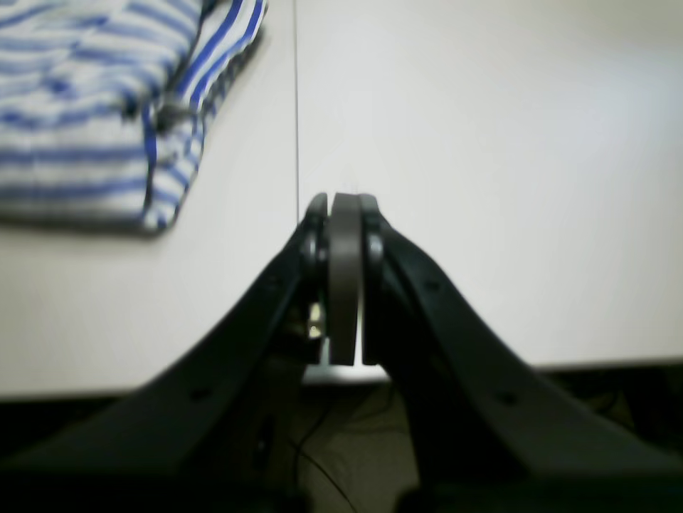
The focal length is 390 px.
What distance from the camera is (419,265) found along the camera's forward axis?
88mm

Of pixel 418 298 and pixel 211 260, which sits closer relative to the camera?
pixel 418 298

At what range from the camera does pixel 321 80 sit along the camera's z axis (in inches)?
11.26

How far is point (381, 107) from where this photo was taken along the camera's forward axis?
276 millimetres

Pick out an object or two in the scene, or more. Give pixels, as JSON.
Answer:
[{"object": "T-shirt", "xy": [57, 107]}]

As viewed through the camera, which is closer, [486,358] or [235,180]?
[486,358]

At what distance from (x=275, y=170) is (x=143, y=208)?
78mm

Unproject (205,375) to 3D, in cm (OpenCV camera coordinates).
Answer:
(-2.1, 1.8, 6.1)

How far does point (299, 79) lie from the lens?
28.5 cm

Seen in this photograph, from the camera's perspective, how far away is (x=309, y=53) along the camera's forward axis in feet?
0.983

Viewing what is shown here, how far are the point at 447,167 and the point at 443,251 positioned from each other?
64 millimetres

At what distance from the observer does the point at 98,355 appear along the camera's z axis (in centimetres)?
18.6

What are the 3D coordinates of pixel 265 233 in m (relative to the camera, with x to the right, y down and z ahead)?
(-0.043, -0.013, 0.222)

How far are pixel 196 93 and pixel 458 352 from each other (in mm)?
254

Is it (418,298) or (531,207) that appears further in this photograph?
(531,207)

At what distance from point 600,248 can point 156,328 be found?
0.826 ft

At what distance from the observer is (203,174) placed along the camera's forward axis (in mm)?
238

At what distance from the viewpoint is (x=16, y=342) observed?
0.187 meters
